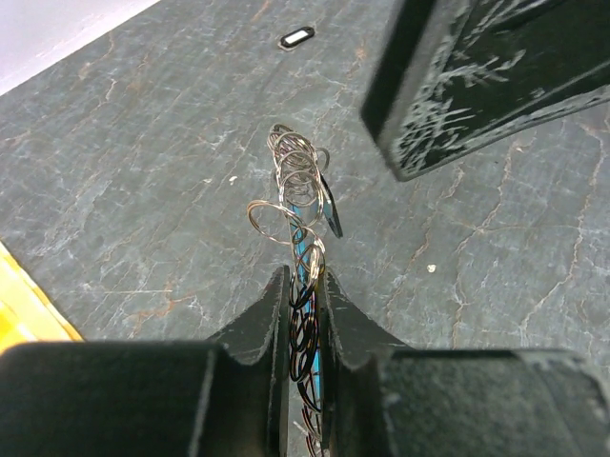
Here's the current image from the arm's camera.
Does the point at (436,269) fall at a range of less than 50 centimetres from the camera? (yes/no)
Yes
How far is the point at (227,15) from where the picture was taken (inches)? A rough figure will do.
About 21 inches from the camera.
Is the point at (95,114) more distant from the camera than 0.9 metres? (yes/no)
No
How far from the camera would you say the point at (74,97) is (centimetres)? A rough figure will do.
Estimated at 46 centimetres.
